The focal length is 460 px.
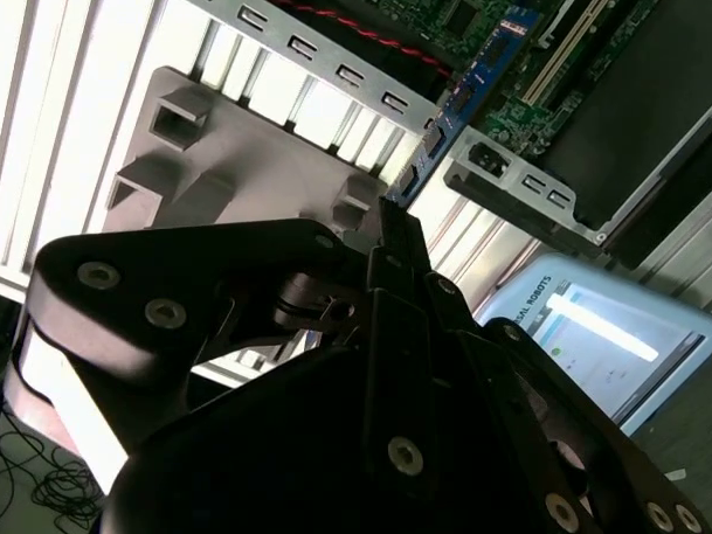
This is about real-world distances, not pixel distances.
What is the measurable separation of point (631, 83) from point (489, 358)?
28.5cm

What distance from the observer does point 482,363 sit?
0.299 feet

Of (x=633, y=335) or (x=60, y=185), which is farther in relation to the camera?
(x=633, y=335)

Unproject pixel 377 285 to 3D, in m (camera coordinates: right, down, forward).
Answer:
(0.005, 0.004, 0.106)

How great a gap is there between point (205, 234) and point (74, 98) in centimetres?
34.8

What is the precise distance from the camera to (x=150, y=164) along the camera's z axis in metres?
0.374

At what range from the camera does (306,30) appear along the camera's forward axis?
184mm

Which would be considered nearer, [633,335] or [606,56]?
[606,56]

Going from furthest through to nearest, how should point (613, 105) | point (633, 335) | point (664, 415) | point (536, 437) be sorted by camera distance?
point (664, 415) > point (633, 335) > point (613, 105) > point (536, 437)

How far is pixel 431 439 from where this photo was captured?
0.228 feet

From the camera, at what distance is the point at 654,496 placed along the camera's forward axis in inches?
3.31

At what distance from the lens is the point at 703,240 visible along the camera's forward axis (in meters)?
0.418

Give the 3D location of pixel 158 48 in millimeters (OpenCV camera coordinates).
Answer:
(-147, -163, 341)

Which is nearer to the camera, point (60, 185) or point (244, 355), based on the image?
point (60, 185)

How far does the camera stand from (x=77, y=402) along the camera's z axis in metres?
0.071

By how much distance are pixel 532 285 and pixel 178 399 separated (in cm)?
37.4

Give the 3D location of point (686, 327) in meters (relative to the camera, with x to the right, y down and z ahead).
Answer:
(0.311, 0.057, 0.428)

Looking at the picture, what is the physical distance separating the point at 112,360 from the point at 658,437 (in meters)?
2.141

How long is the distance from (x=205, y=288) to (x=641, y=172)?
0.227 meters

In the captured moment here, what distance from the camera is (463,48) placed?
1.076 feet

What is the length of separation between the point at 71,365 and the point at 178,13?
0.337 m

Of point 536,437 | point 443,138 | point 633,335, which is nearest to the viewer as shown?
point 536,437

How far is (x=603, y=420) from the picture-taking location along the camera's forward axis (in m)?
0.101
